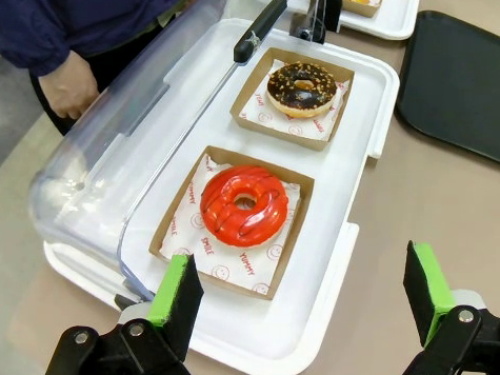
Side to side, the width of the red donut is about 0.09 m.
Looking through the camera, the white tray located at [268, 339] is about 0.33 m away.
